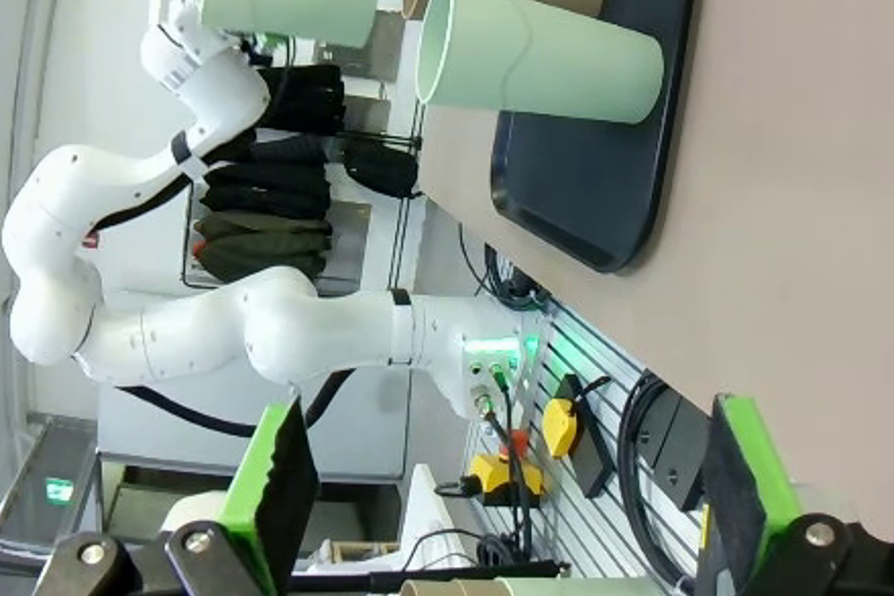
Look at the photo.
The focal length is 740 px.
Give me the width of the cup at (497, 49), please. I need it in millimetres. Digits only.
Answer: 69
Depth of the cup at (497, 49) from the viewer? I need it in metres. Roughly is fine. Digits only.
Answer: 0.45
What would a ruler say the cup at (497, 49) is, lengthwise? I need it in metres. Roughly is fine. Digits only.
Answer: 0.17
